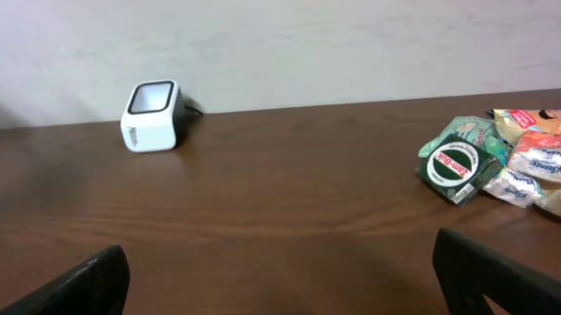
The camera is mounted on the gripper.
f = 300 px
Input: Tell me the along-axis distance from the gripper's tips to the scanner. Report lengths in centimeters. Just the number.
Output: 39.3
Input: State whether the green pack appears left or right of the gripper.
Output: right
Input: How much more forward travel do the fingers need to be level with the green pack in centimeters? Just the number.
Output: 22.7
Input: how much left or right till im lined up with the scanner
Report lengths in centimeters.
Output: 19.7 to the left
